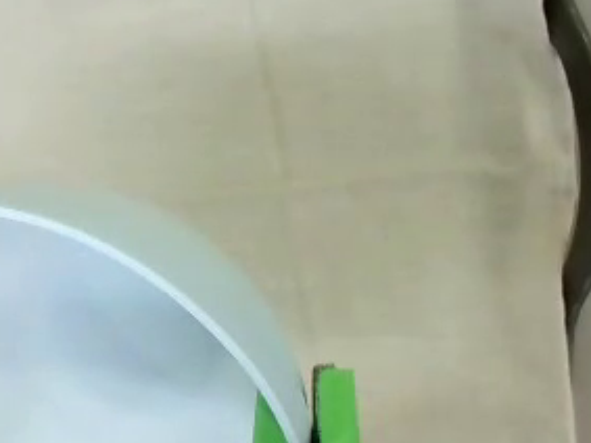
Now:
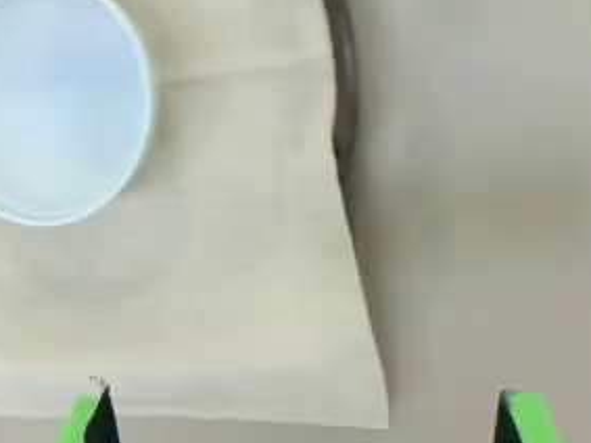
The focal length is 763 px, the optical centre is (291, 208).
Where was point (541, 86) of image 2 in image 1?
out of view
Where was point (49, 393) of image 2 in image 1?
out of view
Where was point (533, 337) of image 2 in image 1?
out of view
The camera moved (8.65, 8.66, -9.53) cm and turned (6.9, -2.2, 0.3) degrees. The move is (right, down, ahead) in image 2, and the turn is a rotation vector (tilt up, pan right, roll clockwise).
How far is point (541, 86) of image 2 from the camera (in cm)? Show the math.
In image 1: out of view, so can't triangulate
Depth by eye ≈ 34.0 cm
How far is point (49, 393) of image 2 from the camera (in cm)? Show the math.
In image 1: out of view, so can't triangulate
Depth by eye ≈ 40.9 cm
